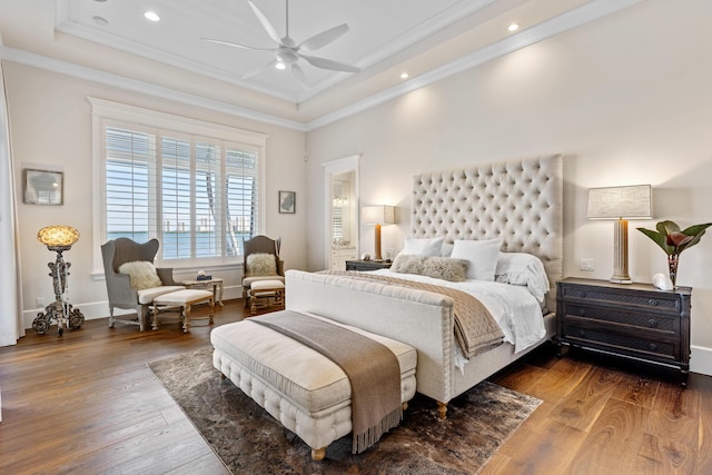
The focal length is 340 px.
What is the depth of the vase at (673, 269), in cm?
284.2
